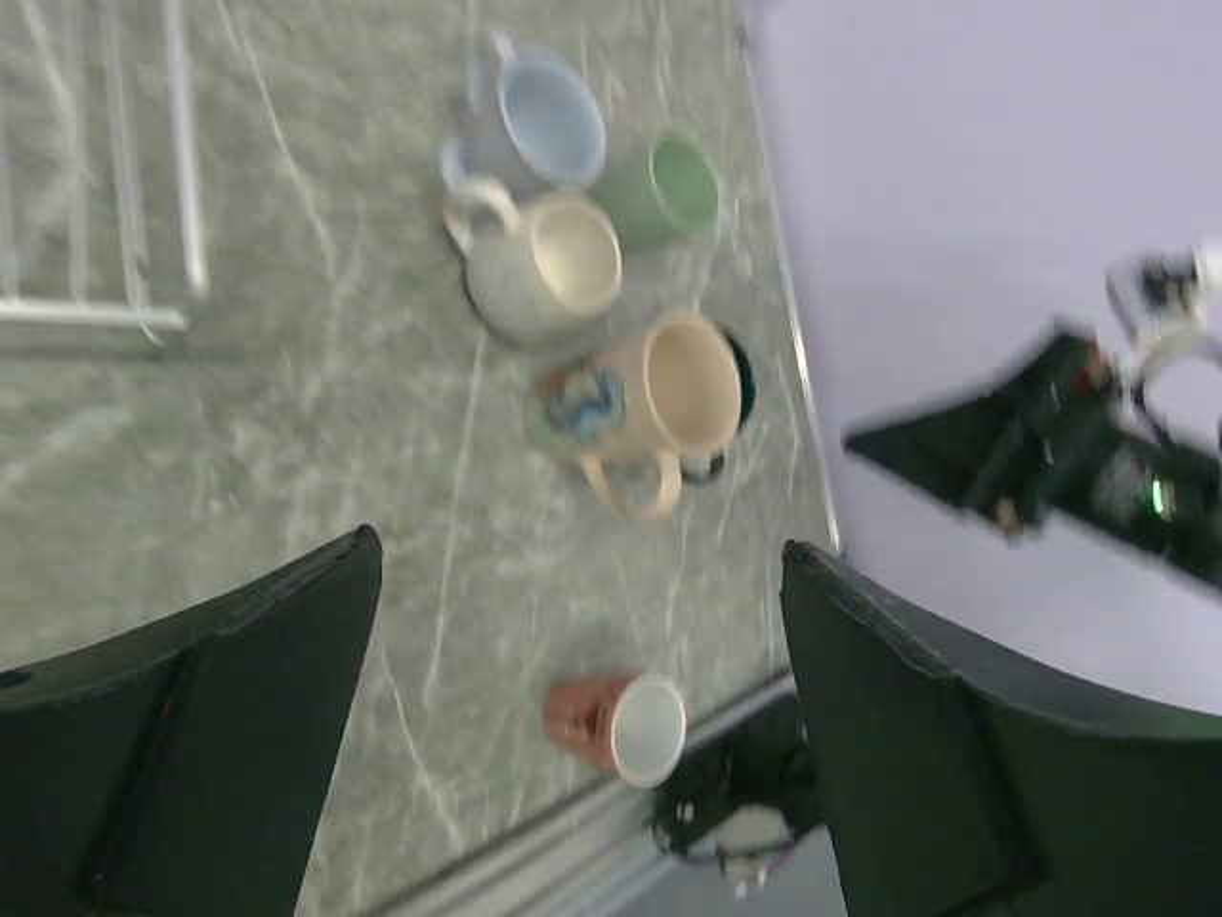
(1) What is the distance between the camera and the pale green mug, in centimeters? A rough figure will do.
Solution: 58
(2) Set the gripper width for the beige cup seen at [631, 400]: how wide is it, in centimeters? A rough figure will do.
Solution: 14
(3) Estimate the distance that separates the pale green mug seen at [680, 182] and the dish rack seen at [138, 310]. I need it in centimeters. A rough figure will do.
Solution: 39
